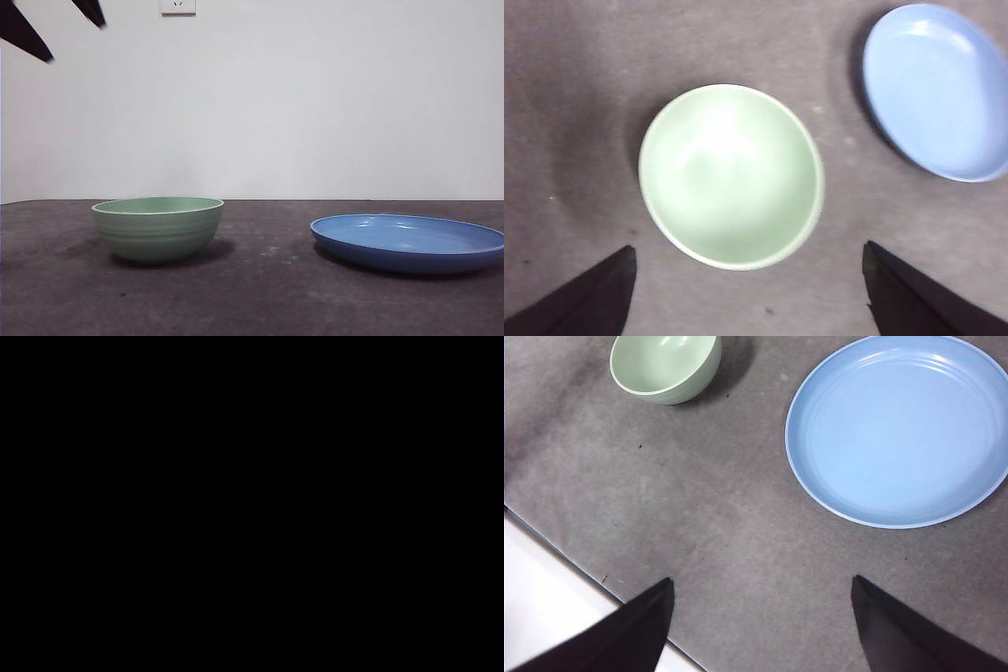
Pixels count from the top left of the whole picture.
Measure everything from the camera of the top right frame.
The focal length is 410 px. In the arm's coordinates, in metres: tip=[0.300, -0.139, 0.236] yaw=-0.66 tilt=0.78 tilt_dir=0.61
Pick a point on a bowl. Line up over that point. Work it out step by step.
Bowl: pixel (730, 175)
Spot straight below the gripper: (675, 296)
Error right in the picture ≈ 0.038 m
Error up in the picture ≈ 0.095 m
Picture right, in the arm's axes = (cos(yaw), sin(yaw)) = (cos(-0.66), sin(-0.66)) = (0.790, -0.613)
Picture up, in the arm's axes = (-sin(yaw), cos(yaw)) = (0.613, 0.790)
Move = error right × picture right + error up × picture up = 0.038 × (0.790, -0.613) + 0.095 × (0.613, 0.790) = (0.088, 0.052) m
Target = tip + move = (0.300, -0.139) + (0.088, 0.052) = (0.388, -0.087) m
Length of the move = √(0.088² + 0.052²) = 0.102 m
Lined up to begin with (within 0.02 m)? 0.102 ≥ 0.02, so no
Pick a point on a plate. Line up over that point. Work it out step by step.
Plate: pixel (943, 91)
Spot straight below the gripper: (675, 296)
Error right in the picture ≈ 0.274 m
Error up in the picture ≈ 0.214 m
Picture right, in the arm's axes = (cos(yaw), sin(yaw)) = (cos(-0.66), sin(-0.66)) = (0.790, -0.613)
Picture up, in the arm's axes = (-sin(yaw), cos(yaw)) = (0.613, 0.790)
Move = error right × picture right + error up × picture up = 0.274 × (0.790, -0.613) + 0.214 × (0.613, 0.790) = (0.348, 0.001) m
Target = tip + move = (0.300, -0.139) + (0.348, 0.001) = (0.648, -0.138) m
Length of the move = √(0.348² + 0.001²) = 0.348 m
Lined up to begin with (within 0.02 m)? 0.348 ≥ 0.02, so no
